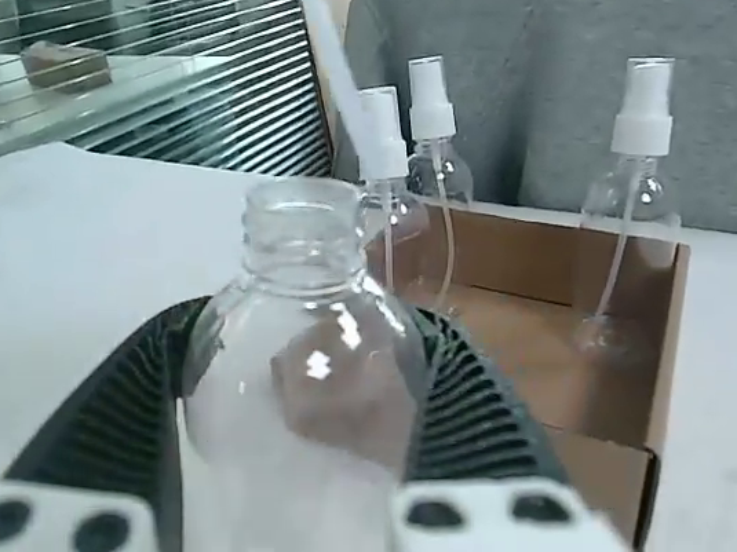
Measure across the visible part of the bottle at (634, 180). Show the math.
Physical span: about 16.2 cm
Edges: (613, 358), (650, 58)
Span in the image = sqrt((650 - 613)^2 + (358 - 58)^2) = 302 px
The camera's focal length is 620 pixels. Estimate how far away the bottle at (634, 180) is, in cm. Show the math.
Depth = focal length * physical span / span in the image = 620 * 16.2 / 302 = 33.3 cm
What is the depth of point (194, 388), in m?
0.11
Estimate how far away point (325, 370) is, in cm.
10.1
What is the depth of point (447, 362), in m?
0.11
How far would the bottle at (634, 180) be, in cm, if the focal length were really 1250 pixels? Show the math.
Depth = focal length * physical span / span in the image = 1250 * 16.2 / 302 = 67.1 cm
